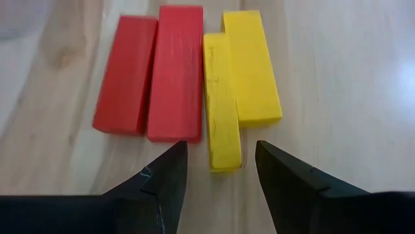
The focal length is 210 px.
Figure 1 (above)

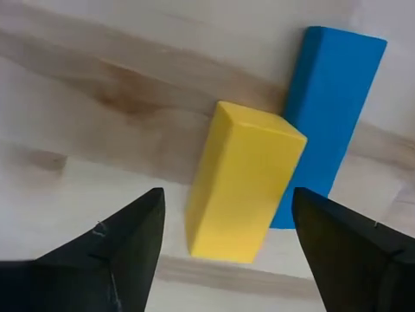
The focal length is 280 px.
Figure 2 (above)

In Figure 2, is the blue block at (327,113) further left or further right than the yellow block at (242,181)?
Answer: right
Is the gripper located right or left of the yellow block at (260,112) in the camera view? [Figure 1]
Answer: left
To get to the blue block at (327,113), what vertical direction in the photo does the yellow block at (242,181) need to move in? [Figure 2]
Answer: up
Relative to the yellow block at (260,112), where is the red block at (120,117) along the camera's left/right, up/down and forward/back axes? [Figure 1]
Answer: left: 77 mm, down: 3 mm and back: 2 mm
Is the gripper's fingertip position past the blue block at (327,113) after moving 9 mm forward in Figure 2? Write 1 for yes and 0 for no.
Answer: 0
